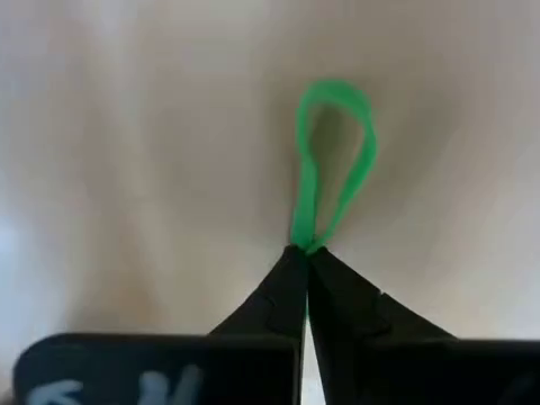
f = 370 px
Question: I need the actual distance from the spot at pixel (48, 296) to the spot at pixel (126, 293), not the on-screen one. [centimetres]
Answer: Around 3.5 cm

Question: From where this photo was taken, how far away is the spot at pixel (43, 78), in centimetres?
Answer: Around 8.5 cm

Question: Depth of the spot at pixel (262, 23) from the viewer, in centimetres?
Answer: Around 7.1 cm

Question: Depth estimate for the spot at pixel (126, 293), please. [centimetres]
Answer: Around 12.5 cm

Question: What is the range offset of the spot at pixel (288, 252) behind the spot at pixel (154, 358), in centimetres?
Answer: Around 6.8 cm

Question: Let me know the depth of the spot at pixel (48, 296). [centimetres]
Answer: Around 13.5 cm

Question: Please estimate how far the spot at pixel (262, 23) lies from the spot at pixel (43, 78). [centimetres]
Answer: Around 5.4 cm

